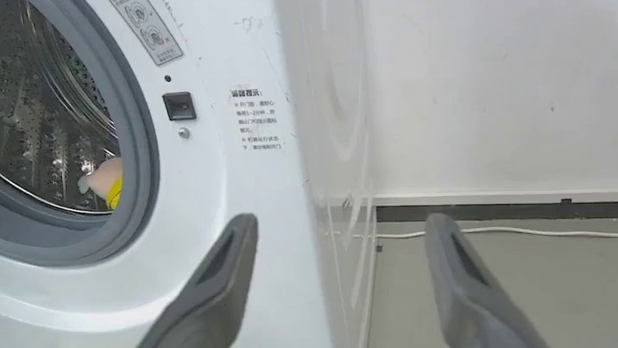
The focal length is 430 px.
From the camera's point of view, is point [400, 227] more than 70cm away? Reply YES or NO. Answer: YES.
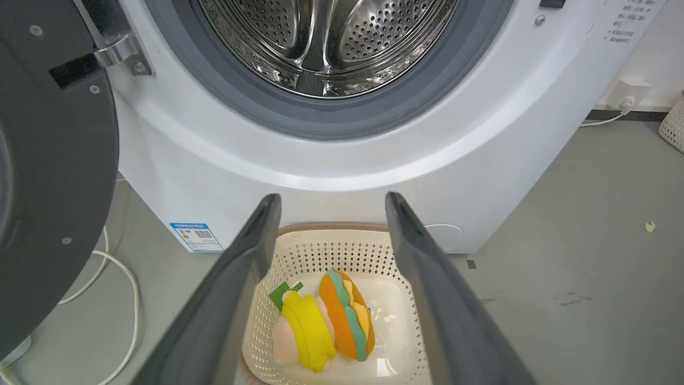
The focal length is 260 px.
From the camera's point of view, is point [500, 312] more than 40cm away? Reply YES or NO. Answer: YES.
